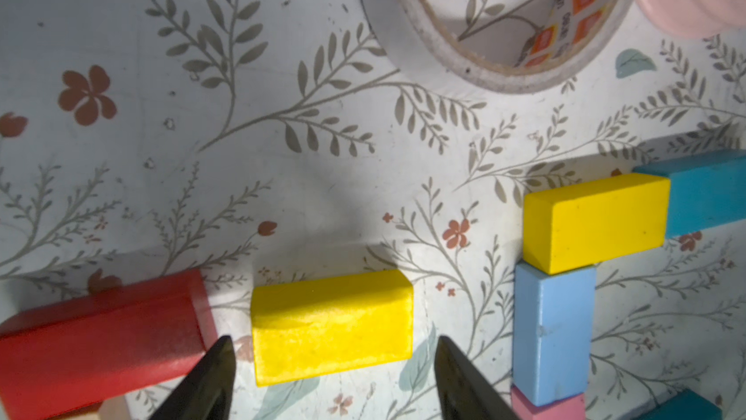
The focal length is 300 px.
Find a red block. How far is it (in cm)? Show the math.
Position in the image: (93, 355)
Edges: (85, 297), (116, 396)
Apparent span = sqrt((116 - 85)^2 + (396 - 297)^2) = 104 px
Physical span: about 3.2 cm
Depth = focal length * physical span / apparent span = 300 * 3.2 / 104 = 9.2 cm
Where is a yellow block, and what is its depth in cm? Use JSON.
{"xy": [332, 328], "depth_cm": 10.5}
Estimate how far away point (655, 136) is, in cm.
13.9
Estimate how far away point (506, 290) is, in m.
0.138
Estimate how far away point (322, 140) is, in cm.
10.9
